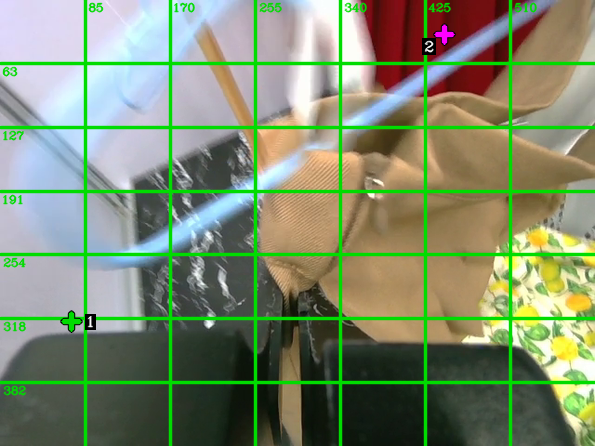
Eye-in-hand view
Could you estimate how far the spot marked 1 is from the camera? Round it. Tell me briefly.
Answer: Roughly 53 cm from the viewpoint.
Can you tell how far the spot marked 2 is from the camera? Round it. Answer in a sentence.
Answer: It's 44 cm away.
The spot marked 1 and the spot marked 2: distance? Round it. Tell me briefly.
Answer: About 64 cm apart.
